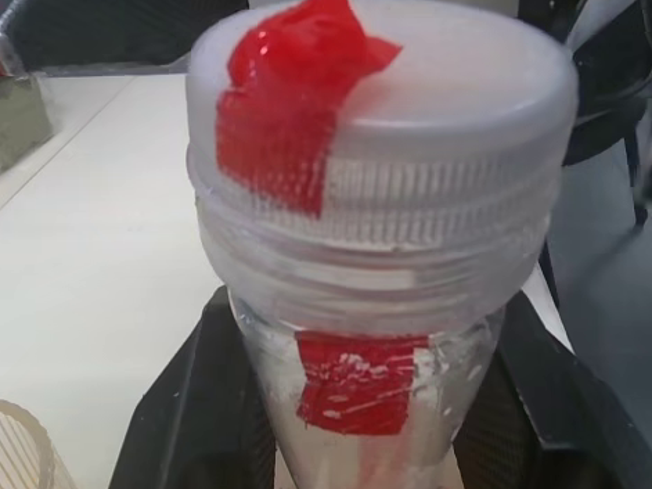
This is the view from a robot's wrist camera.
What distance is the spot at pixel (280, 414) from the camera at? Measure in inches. 2.5
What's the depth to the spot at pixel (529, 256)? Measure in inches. 2.2
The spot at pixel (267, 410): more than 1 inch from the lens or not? yes
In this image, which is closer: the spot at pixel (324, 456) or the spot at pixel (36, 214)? spot at pixel (324, 456)
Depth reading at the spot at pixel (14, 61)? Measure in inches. 2.3
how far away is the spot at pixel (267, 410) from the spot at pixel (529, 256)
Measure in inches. 1.4
